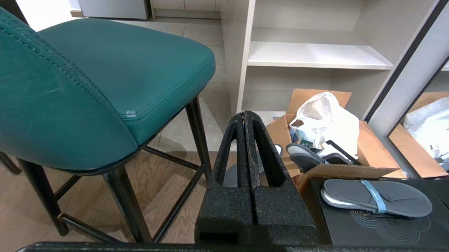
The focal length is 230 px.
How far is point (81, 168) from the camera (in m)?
0.32
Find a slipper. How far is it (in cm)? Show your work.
Position in the image: (377, 197)
Edges: (321, 190), (430, 202)
Apparent size = √((430 - 321)² + (202 - 190)²) = 110 px
Real size ≈ 29.2 cm
Distance from the camera = focal length · real size / apparent size = 230 · 29.2 / 110 = 61.1 cm
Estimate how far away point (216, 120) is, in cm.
125.4
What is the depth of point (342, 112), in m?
0.79
